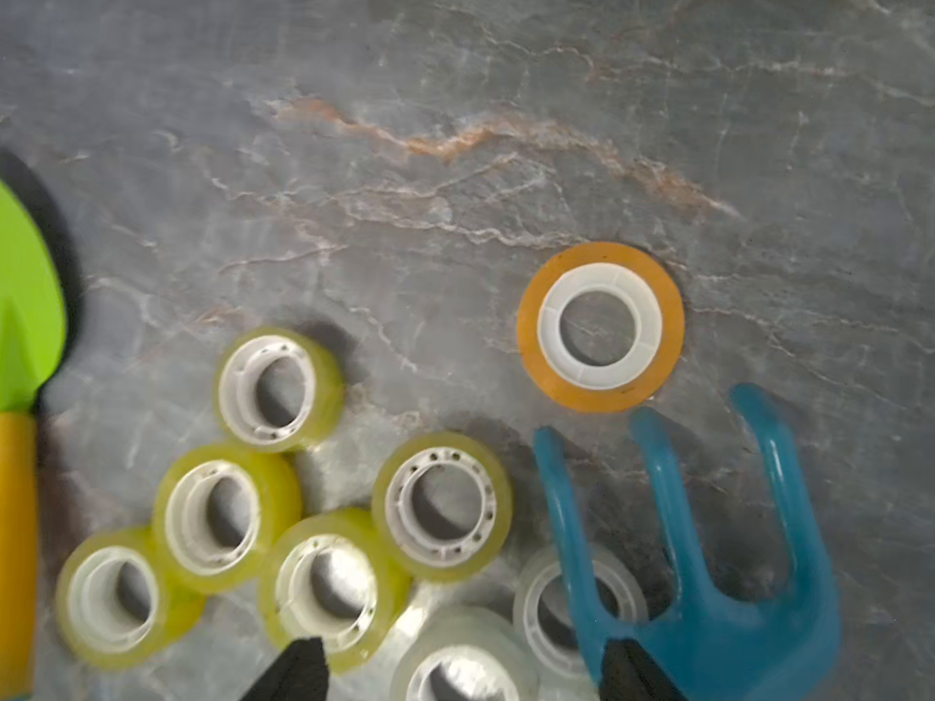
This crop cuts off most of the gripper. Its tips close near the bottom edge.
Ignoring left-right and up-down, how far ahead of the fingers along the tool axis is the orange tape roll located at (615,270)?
roughly 96 millimetres
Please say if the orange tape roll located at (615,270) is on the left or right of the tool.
right
